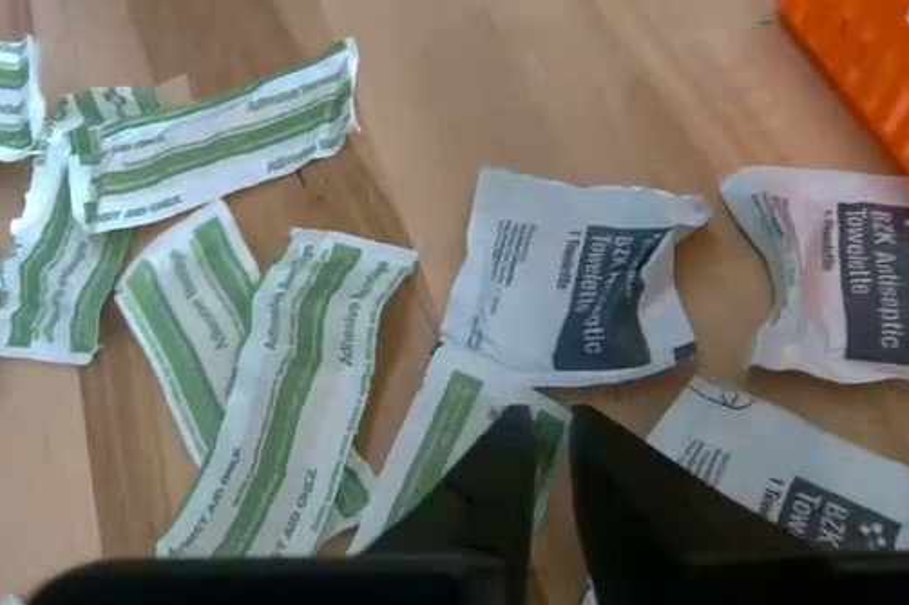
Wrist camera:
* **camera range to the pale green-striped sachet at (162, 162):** 157 millimeters.
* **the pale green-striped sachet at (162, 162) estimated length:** 80 millimeters.
